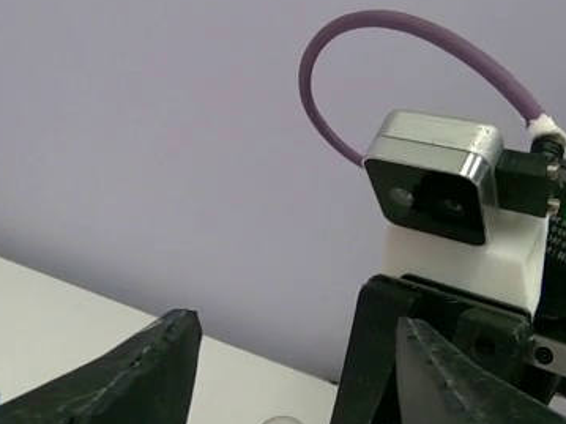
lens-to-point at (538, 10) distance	64 centimeters
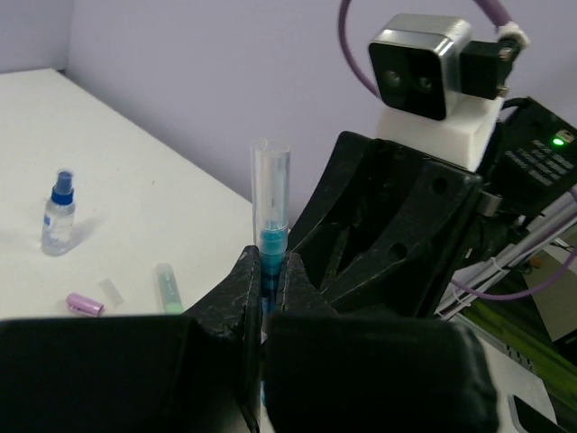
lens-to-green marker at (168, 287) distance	50 centimeters
